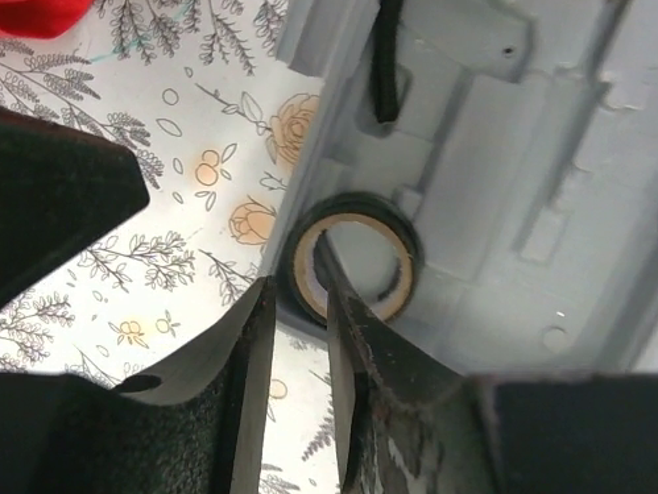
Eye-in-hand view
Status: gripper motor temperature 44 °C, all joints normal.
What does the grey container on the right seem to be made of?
It seems to be made of molded plastic.
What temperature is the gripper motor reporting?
44 °C
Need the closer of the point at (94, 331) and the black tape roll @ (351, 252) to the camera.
The black tape roll @ (351, 252).
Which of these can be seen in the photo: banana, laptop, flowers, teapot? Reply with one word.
Flowers
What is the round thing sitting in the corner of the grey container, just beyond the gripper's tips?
It is a roll of black tape.
